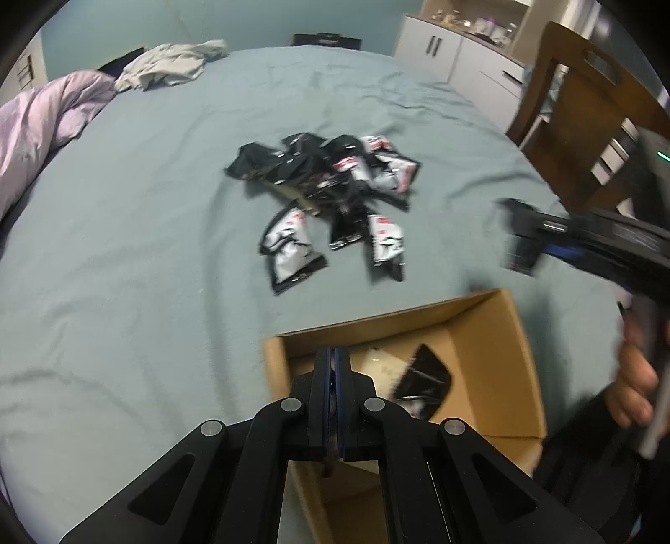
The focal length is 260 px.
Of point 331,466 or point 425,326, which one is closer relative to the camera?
point 331,466

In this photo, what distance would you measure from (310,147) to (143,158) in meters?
0.235

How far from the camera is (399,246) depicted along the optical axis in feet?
0.697

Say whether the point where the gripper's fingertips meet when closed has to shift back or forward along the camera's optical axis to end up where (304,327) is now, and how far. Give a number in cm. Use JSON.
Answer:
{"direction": "forward", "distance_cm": 6.8}

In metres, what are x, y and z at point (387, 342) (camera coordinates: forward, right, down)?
(0.207, 0.045, 0.046)

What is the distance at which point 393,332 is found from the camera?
19.3 cm

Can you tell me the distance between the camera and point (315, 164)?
0.223 meters

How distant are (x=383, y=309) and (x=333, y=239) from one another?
7.9 cm

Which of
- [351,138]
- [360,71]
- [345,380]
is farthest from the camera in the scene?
[360,71]

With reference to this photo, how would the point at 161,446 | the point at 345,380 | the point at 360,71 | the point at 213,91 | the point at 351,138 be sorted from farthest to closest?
1. the point at 360,71
2. the point at 213,91
3. the point at 351,138
4. the point at 161,446
5. the point at 345,380

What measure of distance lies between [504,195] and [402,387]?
1.185 ft

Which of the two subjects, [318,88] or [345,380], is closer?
[345,380]

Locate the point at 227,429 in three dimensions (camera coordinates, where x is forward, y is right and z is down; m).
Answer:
(0.066, -0.032, 0.044)

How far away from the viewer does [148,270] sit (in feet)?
0.626

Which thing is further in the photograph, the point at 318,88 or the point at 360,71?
the point at 360,71

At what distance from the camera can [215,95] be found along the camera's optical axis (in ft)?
1.135

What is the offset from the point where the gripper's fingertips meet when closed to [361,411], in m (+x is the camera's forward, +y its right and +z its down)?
(-0.057, 0.009, 0.005)

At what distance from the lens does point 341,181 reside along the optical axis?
23.7cm

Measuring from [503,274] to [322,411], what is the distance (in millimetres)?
287

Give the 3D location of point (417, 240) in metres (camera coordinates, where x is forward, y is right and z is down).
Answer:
(0.259, 0.089, -0.048)

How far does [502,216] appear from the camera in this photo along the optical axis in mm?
312

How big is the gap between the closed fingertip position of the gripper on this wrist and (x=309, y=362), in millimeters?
61

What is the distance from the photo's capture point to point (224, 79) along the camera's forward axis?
0.388 meters

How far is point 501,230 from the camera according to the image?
298 millimetres

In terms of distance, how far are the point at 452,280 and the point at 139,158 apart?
427mm

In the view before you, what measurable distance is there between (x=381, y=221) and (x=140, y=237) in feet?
0.771

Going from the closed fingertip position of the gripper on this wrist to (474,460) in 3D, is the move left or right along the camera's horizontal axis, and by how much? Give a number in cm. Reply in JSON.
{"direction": "right", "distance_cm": 3.9}
